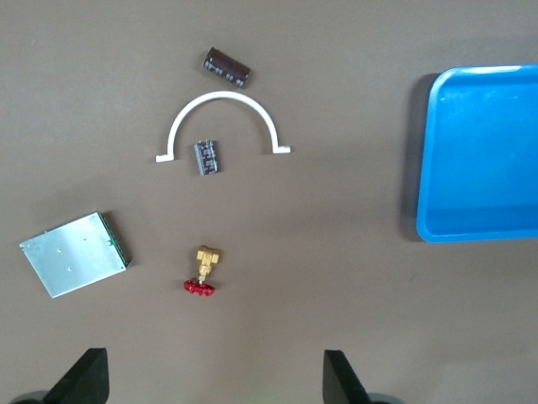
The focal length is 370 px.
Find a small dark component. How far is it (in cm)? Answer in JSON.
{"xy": [217, 61], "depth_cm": 49.6}
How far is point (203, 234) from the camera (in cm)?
59.6
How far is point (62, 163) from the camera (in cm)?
55.1
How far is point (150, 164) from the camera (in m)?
0.559
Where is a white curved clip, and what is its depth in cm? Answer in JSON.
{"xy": [215, 95], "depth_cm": 51.4}
